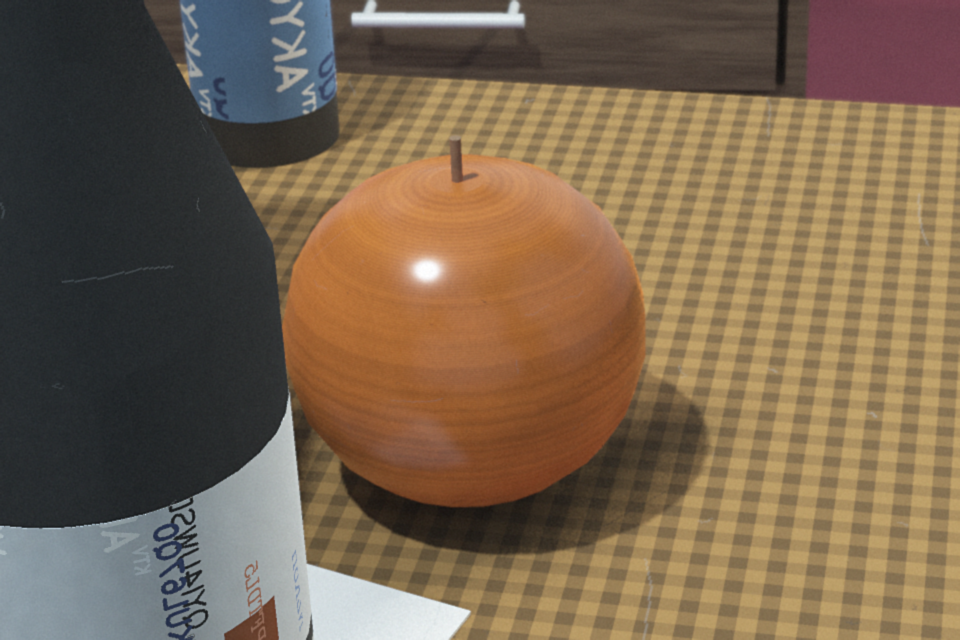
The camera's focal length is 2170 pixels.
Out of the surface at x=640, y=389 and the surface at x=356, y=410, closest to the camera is the surface at x=356, y=410.
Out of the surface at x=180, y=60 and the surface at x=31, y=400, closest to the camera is the surface at x=31, y=400.
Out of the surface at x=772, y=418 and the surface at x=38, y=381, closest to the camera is the surface at x=38, y=381.
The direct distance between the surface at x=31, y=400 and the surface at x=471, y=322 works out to 17.3 centimetres.
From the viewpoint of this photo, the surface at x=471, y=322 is 44.9 centimetres away.
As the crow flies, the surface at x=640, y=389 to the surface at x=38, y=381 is 26.9 centimetres.
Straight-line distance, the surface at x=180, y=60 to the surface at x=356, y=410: 133.4 centimetres.
